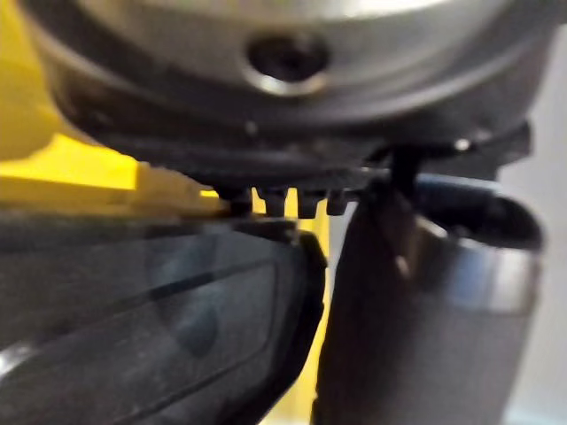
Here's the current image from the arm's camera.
1. Checking: how far is the surface at <222, 261> from my camera right now? In centimetres, please. No need to be exact. Leave out the unit.
11
2. how far away is the surface at <101, 147> from the camera in this shot
In centimetres, please. No need to be exact. Leave out the unit.
11
3. Camera distance of the surface at <73, 309>? In centimetres, please. No need to be exact. Leave out the unit.
7
4. the surface at <192, 173> further from lens than the surface at <474, 373>
(Y/N)
Y
5. What's the straight distance from the surface at <192, 173> over to the surface at <474, 373>? In centimetres, please. No need to be exact. Leave out the unit.
8
6. How far do you reckon the surface at <101, 147> is from the surface at <249, 295>? In centimetres, please. No need to be exact. Leave out the unit.
9
7. From where this photo was taken, how far away is the surface at <260, 210>? In centimetres, please. No need to be exact. Leave out the unit.
14
